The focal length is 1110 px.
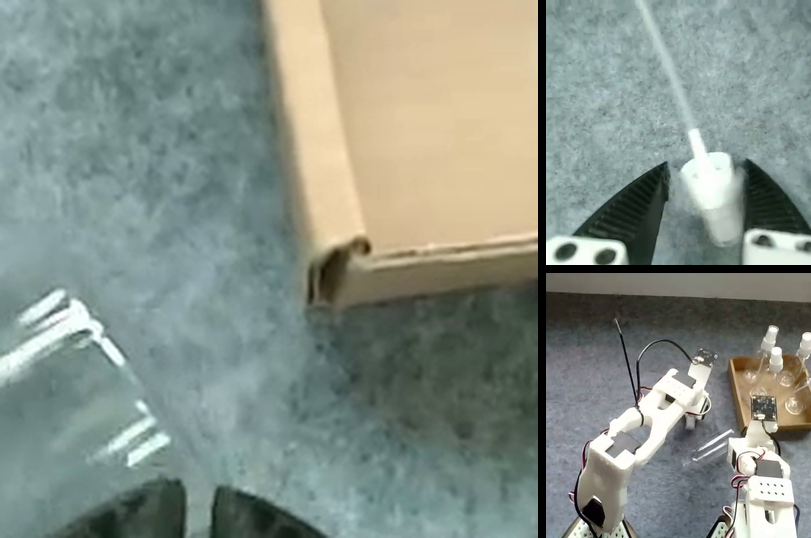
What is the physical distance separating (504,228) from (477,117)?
0.016 meters

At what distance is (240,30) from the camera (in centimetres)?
16.0

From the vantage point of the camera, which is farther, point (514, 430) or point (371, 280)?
point (514, 430)

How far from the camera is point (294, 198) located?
0.422 ft

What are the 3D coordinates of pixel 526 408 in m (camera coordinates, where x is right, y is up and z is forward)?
(0.035, -0.019, 0.152)

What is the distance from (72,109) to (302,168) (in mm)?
56

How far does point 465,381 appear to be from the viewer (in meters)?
0.153

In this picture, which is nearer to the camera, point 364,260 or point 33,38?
point 364,260

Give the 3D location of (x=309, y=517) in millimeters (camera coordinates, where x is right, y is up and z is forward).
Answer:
(6, -34, 151)

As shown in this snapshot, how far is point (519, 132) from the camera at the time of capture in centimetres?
15.5

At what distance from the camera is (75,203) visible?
15.7 cm

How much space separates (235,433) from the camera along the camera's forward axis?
15.2 centimetres

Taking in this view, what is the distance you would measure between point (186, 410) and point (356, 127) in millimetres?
46

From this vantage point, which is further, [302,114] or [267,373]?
[267,373]

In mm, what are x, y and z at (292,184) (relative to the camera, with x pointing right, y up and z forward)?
(3, 9, 124)

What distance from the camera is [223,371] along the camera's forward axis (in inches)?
6.05

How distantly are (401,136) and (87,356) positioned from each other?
0.053 m

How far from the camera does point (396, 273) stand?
123mm

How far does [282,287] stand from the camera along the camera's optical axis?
155 mm

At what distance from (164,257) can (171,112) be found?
0.068 feet
